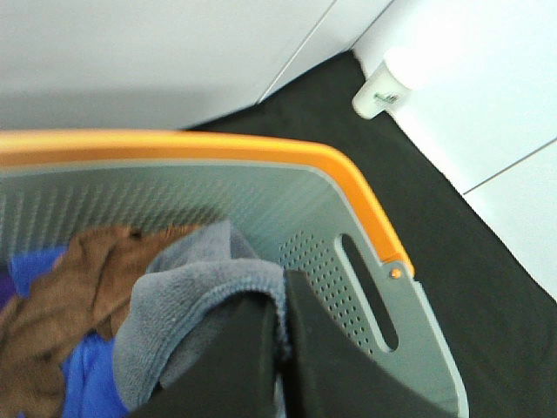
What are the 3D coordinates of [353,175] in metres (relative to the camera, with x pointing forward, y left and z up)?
(0.409, -0.073, 0.014)

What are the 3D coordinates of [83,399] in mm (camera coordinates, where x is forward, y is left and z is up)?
(327, 145, -158)

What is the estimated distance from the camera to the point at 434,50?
33.86 inches

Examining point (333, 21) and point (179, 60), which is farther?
point (333, 21)

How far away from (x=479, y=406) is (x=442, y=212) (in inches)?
13.36

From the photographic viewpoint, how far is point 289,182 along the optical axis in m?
0.428

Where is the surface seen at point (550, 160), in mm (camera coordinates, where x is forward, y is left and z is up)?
(815, -514, 55)

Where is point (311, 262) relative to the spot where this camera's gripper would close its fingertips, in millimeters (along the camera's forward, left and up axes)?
(343, -37, -47)

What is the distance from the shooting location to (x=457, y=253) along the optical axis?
779 mm

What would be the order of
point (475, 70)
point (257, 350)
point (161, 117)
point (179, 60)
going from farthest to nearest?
1. point (475, 70)
2. point (161, 117)
3. point (179, 60)
4. point (257, 350)

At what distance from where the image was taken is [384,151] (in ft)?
2.696

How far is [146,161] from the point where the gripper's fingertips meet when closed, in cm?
22.2

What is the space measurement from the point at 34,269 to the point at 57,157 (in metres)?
0.140

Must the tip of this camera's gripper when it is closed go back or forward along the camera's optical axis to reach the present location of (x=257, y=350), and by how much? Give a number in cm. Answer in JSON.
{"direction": "back", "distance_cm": 4.3}

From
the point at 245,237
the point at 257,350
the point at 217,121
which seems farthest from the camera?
the point at 217,121

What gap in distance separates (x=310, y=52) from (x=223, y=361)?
63.1 centimetres

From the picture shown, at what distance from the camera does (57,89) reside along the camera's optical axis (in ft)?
1.001

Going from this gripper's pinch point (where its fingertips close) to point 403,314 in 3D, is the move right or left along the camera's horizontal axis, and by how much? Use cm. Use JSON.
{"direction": "right", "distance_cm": 11.1}

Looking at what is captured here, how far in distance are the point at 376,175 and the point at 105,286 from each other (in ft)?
1.729

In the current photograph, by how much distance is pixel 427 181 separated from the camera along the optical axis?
2.802 ft

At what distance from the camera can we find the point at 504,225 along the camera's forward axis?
2.960ft

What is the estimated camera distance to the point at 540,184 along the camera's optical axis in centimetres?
83.8

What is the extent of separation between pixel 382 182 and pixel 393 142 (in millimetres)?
133

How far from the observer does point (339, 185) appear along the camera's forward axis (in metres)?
0.419

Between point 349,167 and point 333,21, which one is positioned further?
point 333,21

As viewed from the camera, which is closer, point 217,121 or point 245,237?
point 245,237

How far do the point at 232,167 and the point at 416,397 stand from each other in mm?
315
